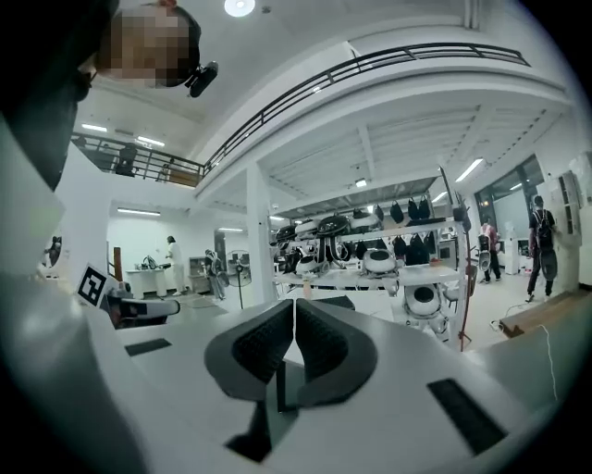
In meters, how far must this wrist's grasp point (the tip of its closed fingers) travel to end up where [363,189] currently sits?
1.28

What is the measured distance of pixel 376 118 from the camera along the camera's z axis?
3.801 feet

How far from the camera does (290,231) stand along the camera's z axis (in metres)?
1.73

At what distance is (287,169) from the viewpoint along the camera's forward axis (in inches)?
101.27

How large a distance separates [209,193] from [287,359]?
326.2cm

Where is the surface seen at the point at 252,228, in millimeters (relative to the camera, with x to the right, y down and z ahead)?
(-585, -69, 1763)

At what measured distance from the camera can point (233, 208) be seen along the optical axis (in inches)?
165.79

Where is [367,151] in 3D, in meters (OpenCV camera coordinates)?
(1.042, -1.235, 1.810)

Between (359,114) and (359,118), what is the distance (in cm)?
6.9

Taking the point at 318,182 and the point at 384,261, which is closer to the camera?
the point at 384,261

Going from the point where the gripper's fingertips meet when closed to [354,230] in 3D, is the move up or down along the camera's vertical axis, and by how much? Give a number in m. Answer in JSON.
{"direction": "up", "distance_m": 0.085}

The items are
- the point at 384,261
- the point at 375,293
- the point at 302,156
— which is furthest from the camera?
the point at 302,156

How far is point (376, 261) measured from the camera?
1120 millimetres

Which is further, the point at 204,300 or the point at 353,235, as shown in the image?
the point at 204,300

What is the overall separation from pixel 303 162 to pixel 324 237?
169.8 centimetres

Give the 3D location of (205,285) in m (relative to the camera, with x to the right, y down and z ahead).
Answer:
(-3.047, 1.717, 3.986)

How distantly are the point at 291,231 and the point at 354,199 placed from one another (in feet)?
2.71

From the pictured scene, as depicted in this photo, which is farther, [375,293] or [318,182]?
[318,182]

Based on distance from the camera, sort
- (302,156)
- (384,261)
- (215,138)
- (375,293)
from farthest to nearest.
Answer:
(215,138) > (302,156) > (384,261) > (375,293)

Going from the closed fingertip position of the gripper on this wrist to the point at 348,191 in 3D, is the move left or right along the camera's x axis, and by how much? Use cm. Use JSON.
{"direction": "right", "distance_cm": 47.0}

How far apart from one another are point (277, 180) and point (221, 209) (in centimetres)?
210.8

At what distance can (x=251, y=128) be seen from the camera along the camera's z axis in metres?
2.28

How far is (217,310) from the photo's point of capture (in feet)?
7.93

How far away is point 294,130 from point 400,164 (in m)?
2.33

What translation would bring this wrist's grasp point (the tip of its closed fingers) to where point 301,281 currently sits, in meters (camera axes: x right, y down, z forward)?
(0.037, 0.466, 1.351)

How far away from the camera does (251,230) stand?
1780 millimetres

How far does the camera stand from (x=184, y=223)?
3903 mm
